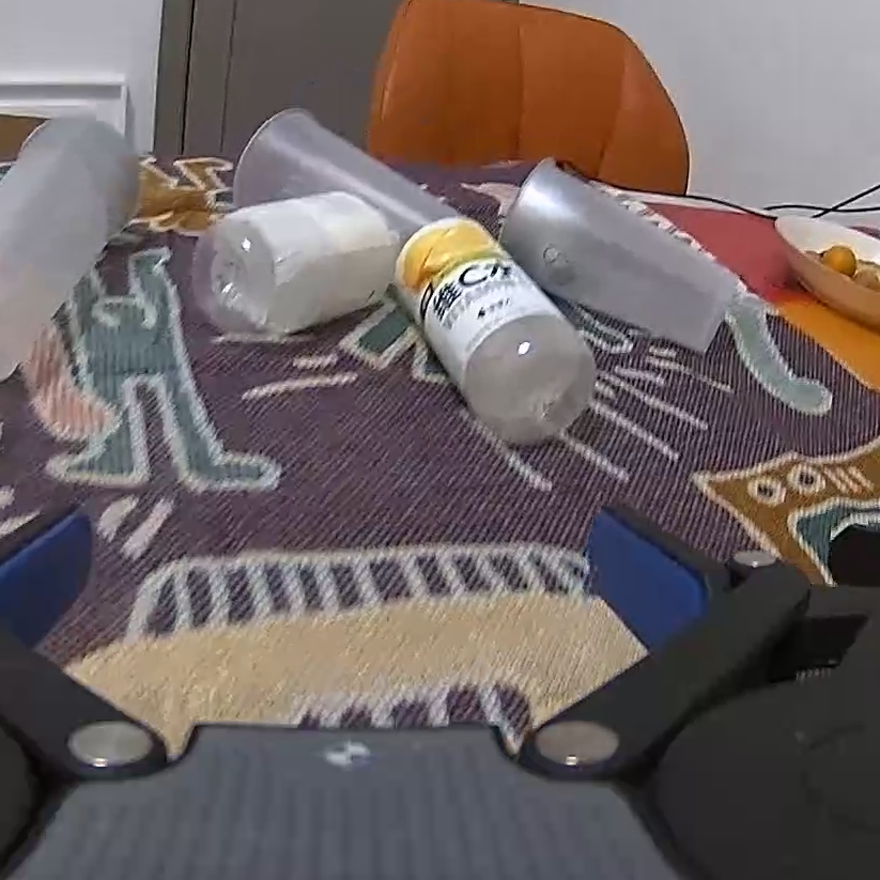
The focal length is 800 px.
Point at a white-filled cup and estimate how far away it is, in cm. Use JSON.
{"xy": [300, 260], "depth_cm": 39.0}
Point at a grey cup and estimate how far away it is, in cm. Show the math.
Position in the image: (621, 249)
Edge pixels: (588, 310), (644, 214)
Apparent size = sqrt((644 - 588)**2 + (310 - 214)**2) = 111 px
Real size ~ 7.2 cm
Depth = focal length * real size / apparent size = 800 * 7.2 / 111 = 51.9 cm
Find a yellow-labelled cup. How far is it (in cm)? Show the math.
Position in the image: (488, 319)
Edge pixels: (445, 371), (538, 289)
Apparent size = sqrt((538 - 445)**2 + (371 - 289)**2) = 124 px
Real size ~ 5.9 cm
Depth = focal length * real size / apparent size = 800 * 5.9 / 124 = 38.1 cm
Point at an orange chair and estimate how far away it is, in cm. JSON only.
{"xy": [525, 89], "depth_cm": 101.4}
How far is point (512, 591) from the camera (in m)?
0.28
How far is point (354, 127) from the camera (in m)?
1.92
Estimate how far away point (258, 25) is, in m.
1.74
